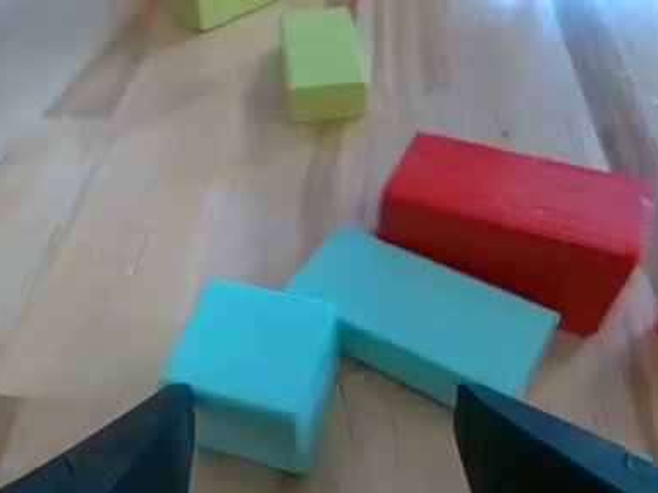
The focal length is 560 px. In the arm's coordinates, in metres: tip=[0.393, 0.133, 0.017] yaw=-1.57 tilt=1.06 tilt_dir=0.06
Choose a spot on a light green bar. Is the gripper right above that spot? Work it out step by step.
Light green bar: pixel (323, 52)
Going straight down, the gripper lands at: (336, 458)
Gap right in the picture ≈ 0.006 m, ignoring height (the point only appears left of the landing spot because of the viewpoint)
Gap up in the picture ≈ 0.153 m
Picture right, in the arm's axes = (cos(yaw), sin(yaw)) = (cos(-1.57), sin(-1.57)) = (0.001, -1.000)
Picture up, in the arm's axes = (-sin(yaw), cos(yaw)) = (1.000, 0.001)
Move = gap right × picture right + gap up × picture up = 0.006 × (0.001, -1.000) + 0.153 × (1.000, 0.001) = (0.153, -0.006) m
New position = tip + move = (0.393, 0.133) + (0.153, -0.006) = (0.546, 0.127) m
Distance to move = √(0.153² + (-0.006)²) = 0.153 m
Lined up (within 0.02 m)? 0.153 ≥ 0.02, so no
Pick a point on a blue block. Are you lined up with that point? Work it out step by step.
Blue block: pixel (255, 353)
Going straight down, the gripper lands at: (336, 458)
Gap right in the picture ≈ -0.015 m
Gap up in the picture ≈ 0.011 m
Picture right, in the arm's axes = (cos(yaw), sin(yaw)) = (cos(-1.57), sin(-1.57)) = (0.001, -1.000)
Picture up, in the arm's axes = (-sin(yaw), cos(yaw)) = (1.000, 0.001)
Move = gap right × picture right + gap up × picture up = -0.015 × (0.001, -1.000) + 0.011 × (1.000, 0.001) = (0.011, 0.015) m
New position = tip + move = (0.393, 0.133) + (0.011, 0.015) = (0.404, 0.148) m
Distance to move = √(0.011² + 0.015²) = 0.019 m
Lined up (within 0.02 m)? 0.019 < 0.02, so yes
